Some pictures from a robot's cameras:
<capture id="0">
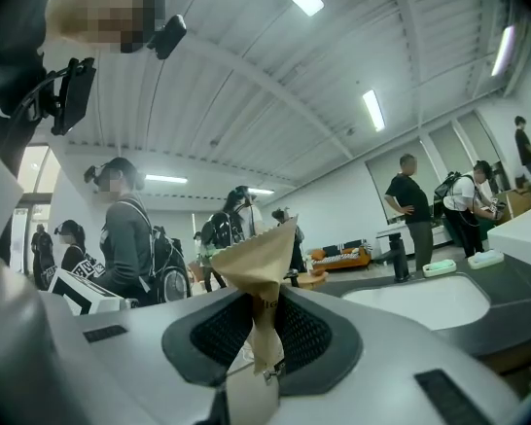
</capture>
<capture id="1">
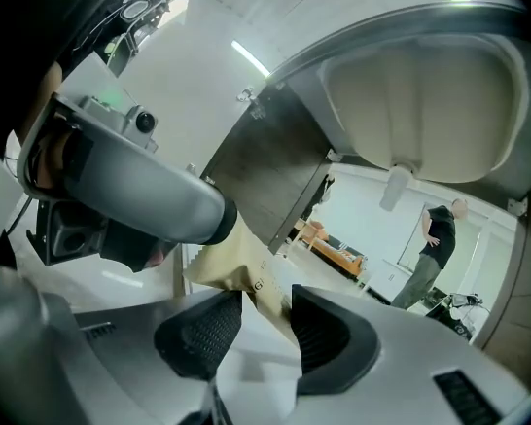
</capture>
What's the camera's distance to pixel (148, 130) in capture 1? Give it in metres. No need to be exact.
0.1 m
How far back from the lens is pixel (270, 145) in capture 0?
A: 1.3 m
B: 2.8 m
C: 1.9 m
B
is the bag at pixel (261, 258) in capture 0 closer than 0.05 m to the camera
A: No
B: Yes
A
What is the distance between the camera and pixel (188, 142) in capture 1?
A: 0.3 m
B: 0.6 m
A
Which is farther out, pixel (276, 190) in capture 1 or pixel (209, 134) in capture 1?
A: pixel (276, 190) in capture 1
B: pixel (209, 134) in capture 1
A
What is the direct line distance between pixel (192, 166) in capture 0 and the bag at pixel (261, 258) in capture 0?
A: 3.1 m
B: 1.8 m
A
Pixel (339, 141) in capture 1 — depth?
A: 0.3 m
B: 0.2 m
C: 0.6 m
C
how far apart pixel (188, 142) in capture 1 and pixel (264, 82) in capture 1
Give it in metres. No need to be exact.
0.3 m
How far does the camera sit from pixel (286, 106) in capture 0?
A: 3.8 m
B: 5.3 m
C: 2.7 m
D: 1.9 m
D
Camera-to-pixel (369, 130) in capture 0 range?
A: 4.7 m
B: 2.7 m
B
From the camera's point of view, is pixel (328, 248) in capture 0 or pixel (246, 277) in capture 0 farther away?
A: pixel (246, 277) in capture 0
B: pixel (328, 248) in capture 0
B
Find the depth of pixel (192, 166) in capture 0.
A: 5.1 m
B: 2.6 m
B
